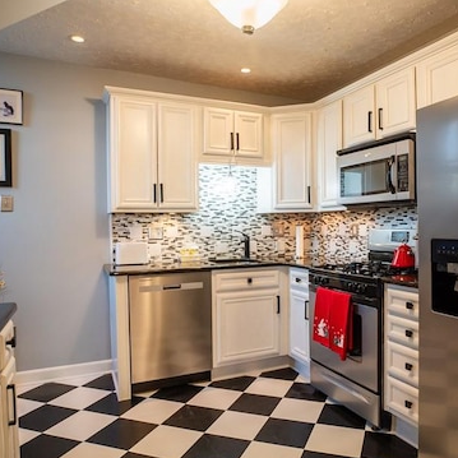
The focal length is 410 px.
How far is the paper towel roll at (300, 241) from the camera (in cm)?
375.2
